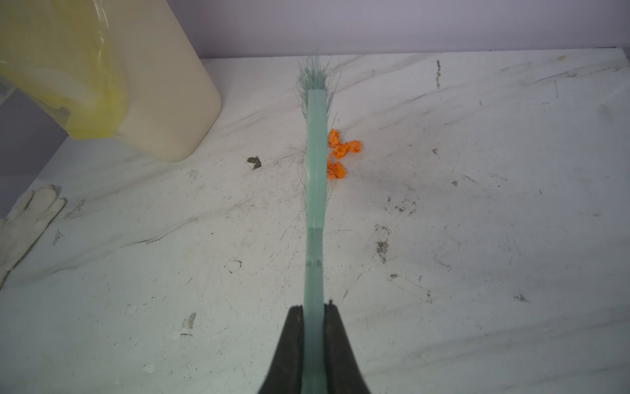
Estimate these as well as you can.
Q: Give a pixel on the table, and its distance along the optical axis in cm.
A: (477, 210), 30.0 centimetres
